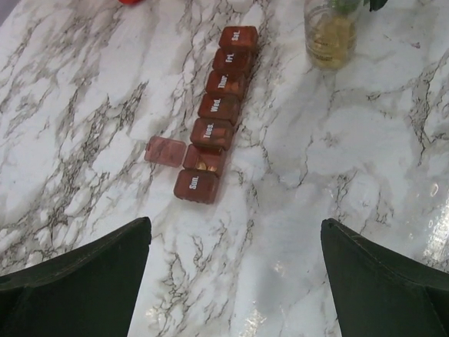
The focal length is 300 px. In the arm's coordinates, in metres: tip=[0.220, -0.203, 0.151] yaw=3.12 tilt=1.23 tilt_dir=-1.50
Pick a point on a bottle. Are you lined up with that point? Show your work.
Bottle: pixel (330, 19)
Spot straight below the gripper: (281, 257)
Error right in the image ≈ 0.065 m
Error up in the image ≈ 0.204 m
Image right, in the arm's axes = (cos(yaw), sin(yaw)) = (cos(3.12), sin(3.12)) = (-1.000, 0.022)
Image up, in the arm's axes = (-sin(yaw), cos(yaw)) = (-0.022, -1.000)
Move = error right × image right + error up × image up = 0.065 × (-1.000, 0.022) + 0.204 × (-0.022, -1.000) = (-0.069, -0.203) m
Target = tip + move = (0.220, -0.203) + (-0.069, -0.203) = (0.151, -0.406) m
Distance to move = √((-0.069)² + (-0.203)²) = 0.214 m
Lined up (within 0.02 m)? 0.214 ≥ 0.02, so no
